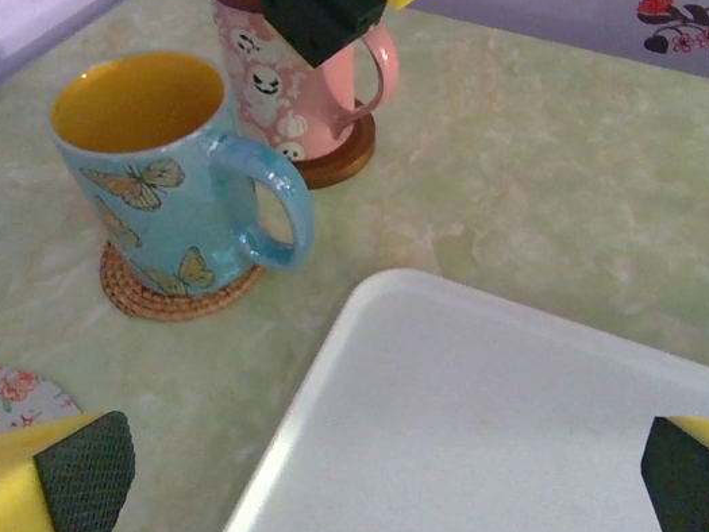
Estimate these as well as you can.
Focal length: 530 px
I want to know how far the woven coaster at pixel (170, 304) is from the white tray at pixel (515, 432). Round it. 8 inches
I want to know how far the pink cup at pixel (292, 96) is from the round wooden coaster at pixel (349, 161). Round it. 3 inches
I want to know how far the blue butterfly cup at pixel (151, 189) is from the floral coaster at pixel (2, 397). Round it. 6 inches
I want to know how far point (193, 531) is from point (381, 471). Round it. 4 inches
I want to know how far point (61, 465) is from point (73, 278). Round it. 11 inches
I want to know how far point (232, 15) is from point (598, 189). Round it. 11 inches
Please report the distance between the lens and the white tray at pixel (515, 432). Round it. 11 inches
